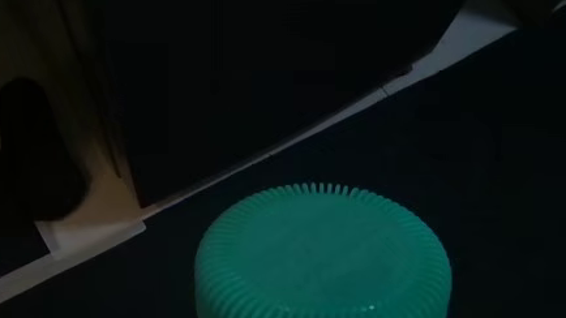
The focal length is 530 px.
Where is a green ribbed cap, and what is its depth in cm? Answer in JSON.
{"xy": [320, 303], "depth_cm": 6.2}
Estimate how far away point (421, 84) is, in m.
0.676
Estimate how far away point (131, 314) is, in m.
0.551
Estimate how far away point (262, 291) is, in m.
0.063
